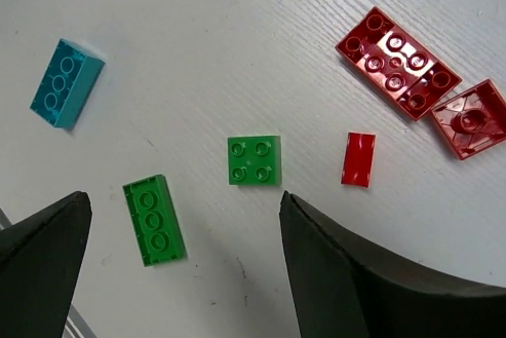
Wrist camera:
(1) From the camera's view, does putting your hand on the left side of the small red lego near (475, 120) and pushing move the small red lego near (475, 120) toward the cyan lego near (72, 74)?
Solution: no
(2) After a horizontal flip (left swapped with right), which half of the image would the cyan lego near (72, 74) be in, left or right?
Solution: right
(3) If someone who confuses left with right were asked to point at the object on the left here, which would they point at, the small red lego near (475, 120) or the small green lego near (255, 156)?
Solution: the small red lego
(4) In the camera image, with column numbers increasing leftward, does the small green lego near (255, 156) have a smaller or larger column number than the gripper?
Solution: smaller
